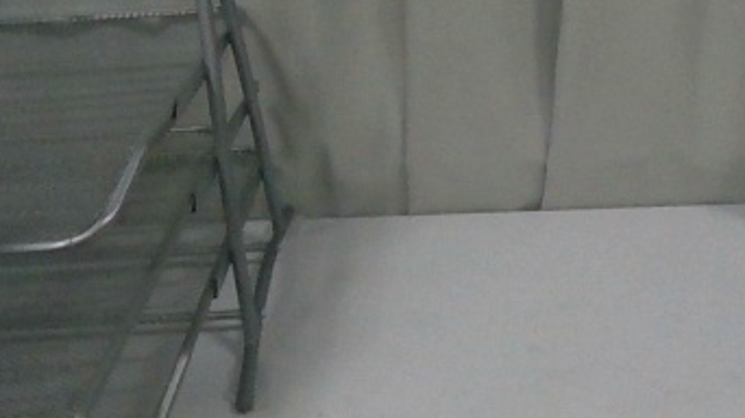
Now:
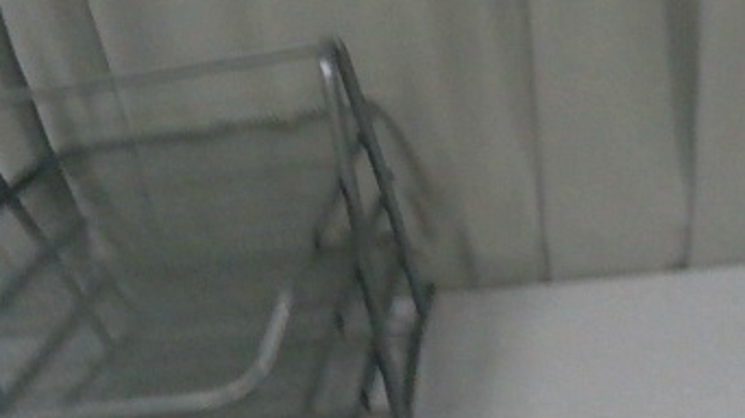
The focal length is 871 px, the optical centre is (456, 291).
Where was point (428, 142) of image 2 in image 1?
[295, 54]
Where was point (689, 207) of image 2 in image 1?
[545, 145]
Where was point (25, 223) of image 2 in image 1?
out of view
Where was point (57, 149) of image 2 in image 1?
out of view
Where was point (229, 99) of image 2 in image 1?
out of view
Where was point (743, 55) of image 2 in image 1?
out of view
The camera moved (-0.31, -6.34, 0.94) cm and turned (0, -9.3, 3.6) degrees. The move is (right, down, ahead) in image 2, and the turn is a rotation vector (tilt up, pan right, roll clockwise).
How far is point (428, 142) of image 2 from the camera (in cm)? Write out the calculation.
Match in image 1: (295, 54)
Lens distortion: small
With the camera's turn undone = (295, 54) rotated by (0, 9.3, -3.6) degrees = (424, 64)
Disparity in y = 64 - 142 = -78 px
Pixels from centre = 64 - 291 = -227 px
Depth = (focal length · move down - pixels from centre · move ahead) / disparity = (871 · (-6.34) - (-227) · 0.94) / (-78) = (-5522.14 - (-213.38)) / (-78) = -5308.76 / (-78) = 68.1 cm
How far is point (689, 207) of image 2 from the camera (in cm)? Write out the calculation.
Match in image 1: (545, 145)
Lens distortion: small
With the camera's turn undone = (545, 145) rotated by (0, 9.3, -3.6) degrees = (682, 131)
Disparity in y = 131 - 207 = -76 px
Pixels from centre = 131 - 291 = -160 px
Depth = (focal length · move down - pixels from centre · move ahead) / disparity = (871 · (-6.34) - (-160) · 0.94) / (-76) = (-5522.14 - (-150.4)) / (-76) = -5371.74 / (-76) = 70.7 cm
